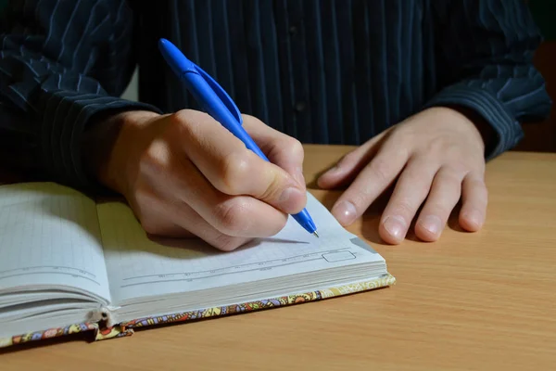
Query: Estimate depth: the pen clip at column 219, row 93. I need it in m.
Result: The z-distance from the camera to the pen clip at column 219, row 93 is 0.457 m.
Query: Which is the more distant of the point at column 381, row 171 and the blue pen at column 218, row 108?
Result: Comparing the blue pen at column 218, row 108 and the point at column 381, row 171, the more distant object is the point at column 381, row 171.
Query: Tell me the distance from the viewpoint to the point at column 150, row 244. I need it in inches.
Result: From the viewpoint of this photo, the point at column 150, row 244 is 17.3 in away.
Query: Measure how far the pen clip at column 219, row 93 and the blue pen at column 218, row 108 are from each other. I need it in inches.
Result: Taking depth into account, the pen clip at column 219, row 93 and the blue pen at column 218, row 108 are 0.8 in apart.
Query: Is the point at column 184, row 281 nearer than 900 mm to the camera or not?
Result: Yes.
